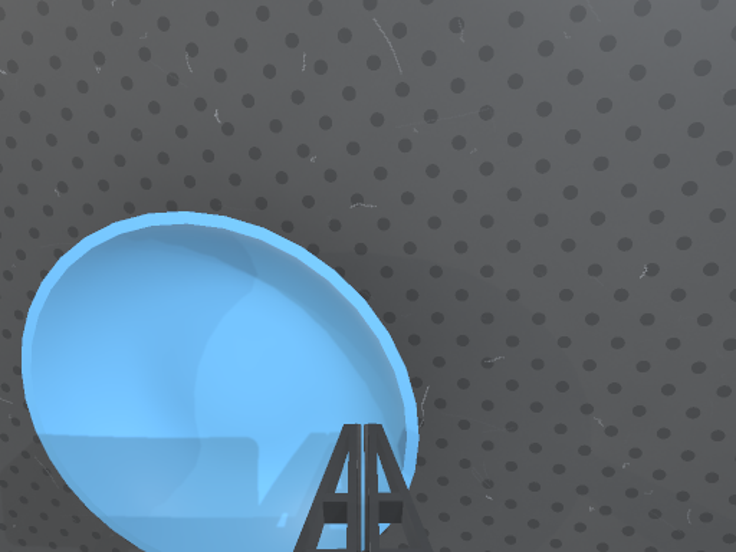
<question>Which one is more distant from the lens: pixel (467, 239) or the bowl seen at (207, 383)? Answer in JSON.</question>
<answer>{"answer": "bowl seen at (207, 383)"}</answer>
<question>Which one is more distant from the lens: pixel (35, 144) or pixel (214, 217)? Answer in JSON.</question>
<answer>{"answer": "pixel (35, 144)"}</answer>
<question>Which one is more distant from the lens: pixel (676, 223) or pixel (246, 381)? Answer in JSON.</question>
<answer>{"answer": "pixel (246, 381)"}</answer>
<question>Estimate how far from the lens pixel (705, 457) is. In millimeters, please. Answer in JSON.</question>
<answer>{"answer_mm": 155}</answer>
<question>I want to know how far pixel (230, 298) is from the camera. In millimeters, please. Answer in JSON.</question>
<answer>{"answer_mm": 162}</answer>
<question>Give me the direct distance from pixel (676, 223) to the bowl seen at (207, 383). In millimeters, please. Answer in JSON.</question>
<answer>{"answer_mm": 136}</answer>
